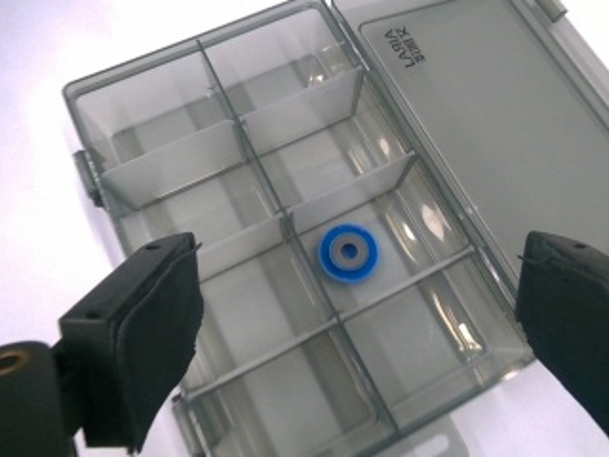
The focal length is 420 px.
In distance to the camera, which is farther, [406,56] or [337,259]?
[406,56]

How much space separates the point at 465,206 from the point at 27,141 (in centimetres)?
23.6

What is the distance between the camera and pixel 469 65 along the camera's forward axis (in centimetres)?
23.8

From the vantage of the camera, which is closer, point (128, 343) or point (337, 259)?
point (128, 343)

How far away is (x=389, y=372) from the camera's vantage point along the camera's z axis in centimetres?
19.5

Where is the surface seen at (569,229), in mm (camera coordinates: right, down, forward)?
(140, 0, 211)

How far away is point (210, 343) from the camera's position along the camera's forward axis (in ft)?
0.648

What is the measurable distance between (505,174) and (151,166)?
0.590 feet

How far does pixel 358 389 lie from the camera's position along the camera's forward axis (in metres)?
0.192

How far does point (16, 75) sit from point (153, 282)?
230 millimetres

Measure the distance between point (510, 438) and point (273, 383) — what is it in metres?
0.114

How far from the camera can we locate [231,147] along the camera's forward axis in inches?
7.96

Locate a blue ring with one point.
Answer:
(349, 254)

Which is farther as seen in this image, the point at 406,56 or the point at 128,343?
the point at 406,56

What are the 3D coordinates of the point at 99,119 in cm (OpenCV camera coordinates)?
(-10.0, -5.3, 20.5)

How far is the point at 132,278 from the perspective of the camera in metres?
0.075

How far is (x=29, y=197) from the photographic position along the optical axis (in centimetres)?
21.7

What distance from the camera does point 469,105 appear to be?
0.230 meters
